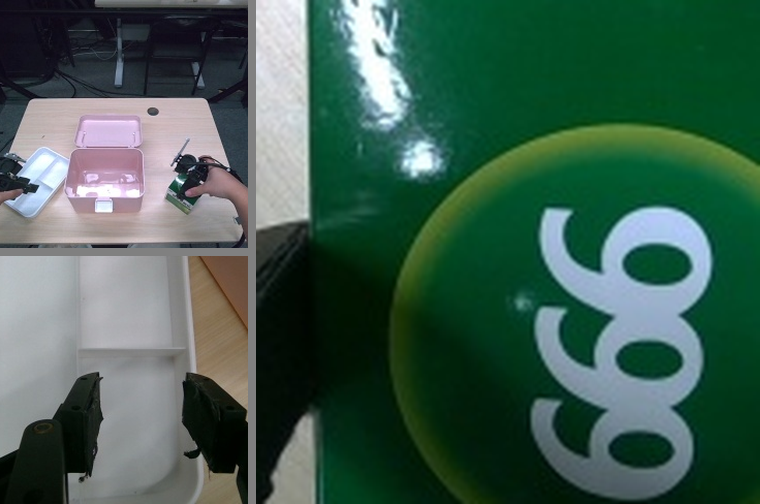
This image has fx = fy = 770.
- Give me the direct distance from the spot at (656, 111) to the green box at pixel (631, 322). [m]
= 0.024
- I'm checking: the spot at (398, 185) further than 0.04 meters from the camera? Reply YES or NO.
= YES.
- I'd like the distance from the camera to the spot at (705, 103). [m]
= 0.080
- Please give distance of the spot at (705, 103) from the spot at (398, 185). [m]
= 0.035
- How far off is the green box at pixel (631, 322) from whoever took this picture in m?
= 0.088
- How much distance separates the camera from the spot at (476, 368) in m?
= 0.092
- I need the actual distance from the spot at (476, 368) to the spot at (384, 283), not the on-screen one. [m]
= 0.015
